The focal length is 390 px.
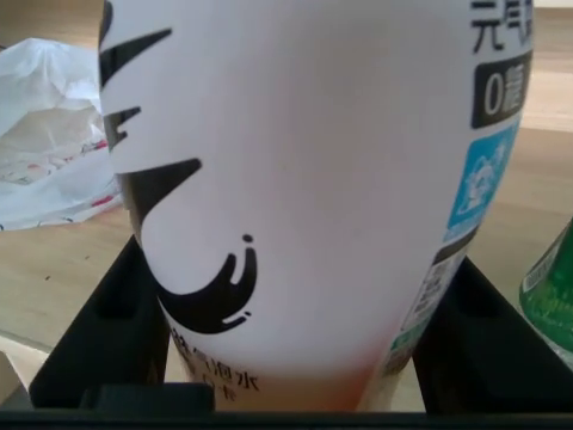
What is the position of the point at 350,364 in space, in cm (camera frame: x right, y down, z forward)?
(1.2, 2.8, 7.3)

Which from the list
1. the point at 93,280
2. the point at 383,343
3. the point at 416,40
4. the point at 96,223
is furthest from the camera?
the point at 96,223

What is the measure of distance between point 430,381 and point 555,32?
546 millimetres

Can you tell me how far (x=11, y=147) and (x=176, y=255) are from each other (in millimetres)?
530

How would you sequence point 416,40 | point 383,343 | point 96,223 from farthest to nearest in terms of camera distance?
1. point 96,223
2. point 383,343
3. point 416,40

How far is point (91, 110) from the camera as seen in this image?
20.72 inches

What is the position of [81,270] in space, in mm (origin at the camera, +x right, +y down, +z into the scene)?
(-165, 45, 302)

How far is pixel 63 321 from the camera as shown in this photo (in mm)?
262

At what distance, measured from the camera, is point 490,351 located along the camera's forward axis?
7.5cm

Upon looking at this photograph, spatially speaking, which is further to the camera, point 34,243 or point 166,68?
point 34,243

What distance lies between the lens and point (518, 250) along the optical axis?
345 mm

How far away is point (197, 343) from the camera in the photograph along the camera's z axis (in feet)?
0.252

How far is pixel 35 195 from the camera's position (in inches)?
13.00

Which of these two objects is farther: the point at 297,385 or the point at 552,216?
the point at 552,216

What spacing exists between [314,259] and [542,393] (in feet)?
0.146

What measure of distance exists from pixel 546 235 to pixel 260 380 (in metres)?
0.370

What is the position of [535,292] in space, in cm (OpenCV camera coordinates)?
(15.3, 4.7, 25.2)

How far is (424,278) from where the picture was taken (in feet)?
0.221

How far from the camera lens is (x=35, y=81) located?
1.618 ft

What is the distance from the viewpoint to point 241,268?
2.48 inches

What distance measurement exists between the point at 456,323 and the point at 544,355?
1.5 cm

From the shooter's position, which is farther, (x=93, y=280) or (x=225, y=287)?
(x=93, y=280)

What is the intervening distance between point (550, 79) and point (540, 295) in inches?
15.22
